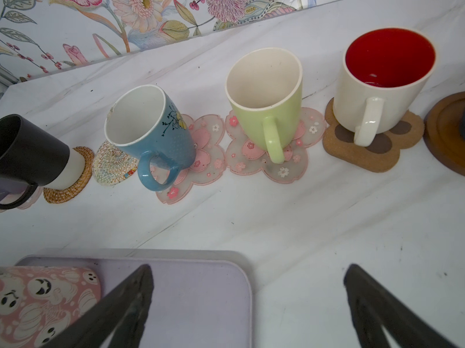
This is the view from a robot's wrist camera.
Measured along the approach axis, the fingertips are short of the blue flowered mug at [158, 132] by 15.2 centimeters.
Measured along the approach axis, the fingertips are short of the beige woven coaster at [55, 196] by 23.1 centimeters.
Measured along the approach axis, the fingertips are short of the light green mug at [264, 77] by 20.4 centimeters.
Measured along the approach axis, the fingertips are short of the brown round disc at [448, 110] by 17.5 centimeters.
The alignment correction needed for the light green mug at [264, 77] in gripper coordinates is 2.6 centimeters to the right and 6.8 centimeters up.
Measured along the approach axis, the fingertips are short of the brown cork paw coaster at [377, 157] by 15.5 centimeters.
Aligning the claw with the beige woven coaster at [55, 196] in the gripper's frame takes 34.1 centimeters to the left and 11.9 centimeters down.
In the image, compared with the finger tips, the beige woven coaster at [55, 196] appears higher.
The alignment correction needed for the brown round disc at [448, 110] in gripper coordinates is 24.9 centimeters to the right and 3.6 centimeters up.
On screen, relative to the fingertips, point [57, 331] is lower.
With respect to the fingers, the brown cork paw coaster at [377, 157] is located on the right.
